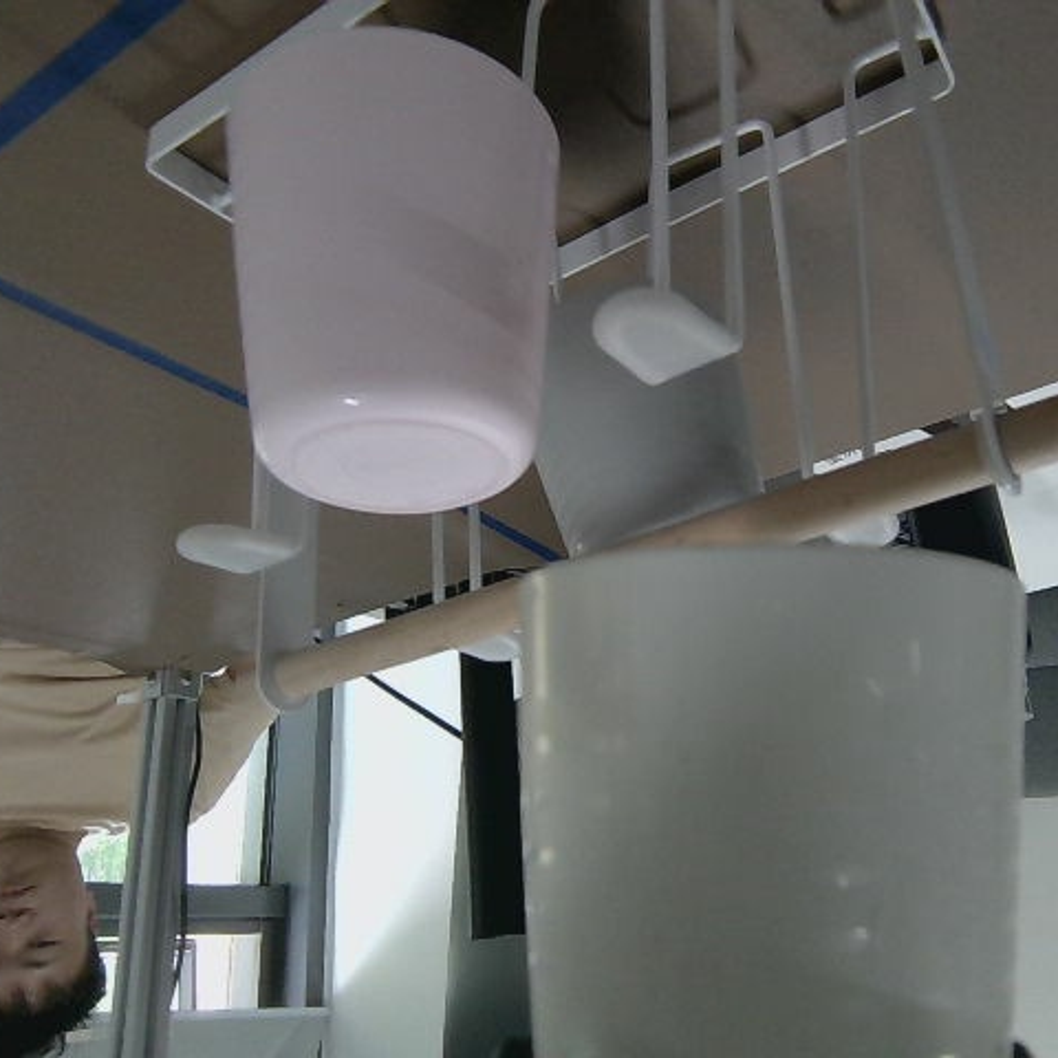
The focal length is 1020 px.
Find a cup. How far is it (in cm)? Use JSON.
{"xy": [772, 732], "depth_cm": 10.9}
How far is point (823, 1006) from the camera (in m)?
0.11
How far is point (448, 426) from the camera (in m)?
0.20
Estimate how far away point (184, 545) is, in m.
0.25
